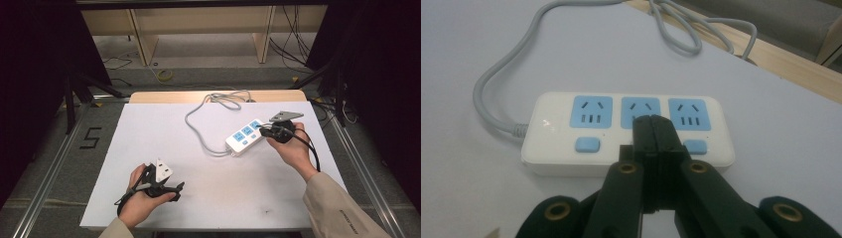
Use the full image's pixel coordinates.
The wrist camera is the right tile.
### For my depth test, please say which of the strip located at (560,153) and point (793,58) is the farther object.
Point (793,58)

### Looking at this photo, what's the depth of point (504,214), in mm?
Roughly 163mm

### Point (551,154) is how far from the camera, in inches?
Roughly 6.4in

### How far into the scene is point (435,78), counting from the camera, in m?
Roughly 0.236m

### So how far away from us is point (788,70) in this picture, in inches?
Roughly 12.1in

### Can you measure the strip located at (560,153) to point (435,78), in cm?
Roughly 19.2cm

